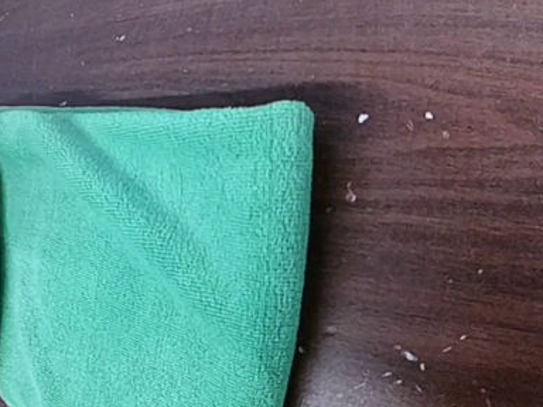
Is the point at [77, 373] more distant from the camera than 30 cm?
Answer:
nope
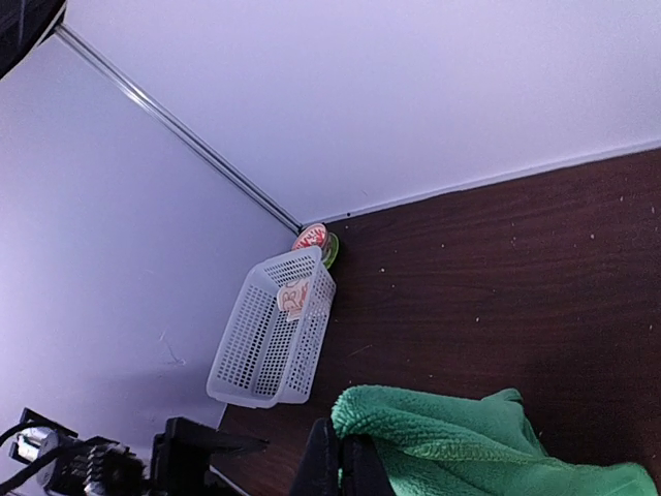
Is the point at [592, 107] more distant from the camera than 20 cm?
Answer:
yep
